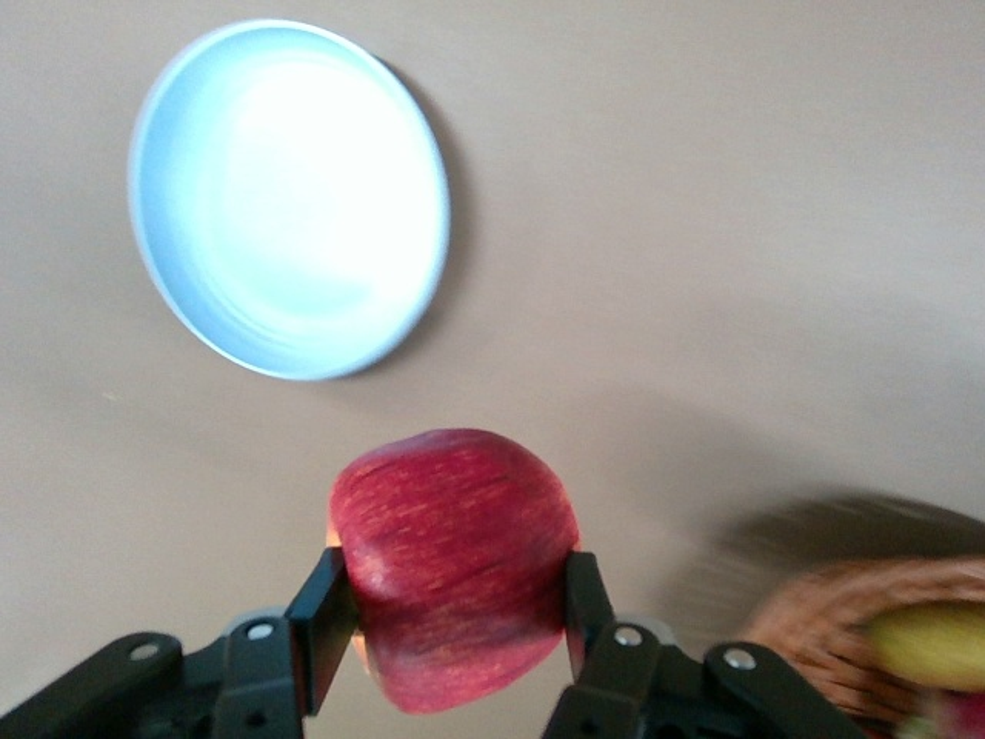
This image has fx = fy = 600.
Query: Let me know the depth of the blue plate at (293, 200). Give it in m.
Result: 0.36 m.
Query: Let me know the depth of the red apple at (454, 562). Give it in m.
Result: 0.13 m.
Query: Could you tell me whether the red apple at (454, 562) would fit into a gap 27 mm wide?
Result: Nope.
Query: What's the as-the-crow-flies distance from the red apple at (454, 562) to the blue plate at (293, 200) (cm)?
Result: 29 cm.
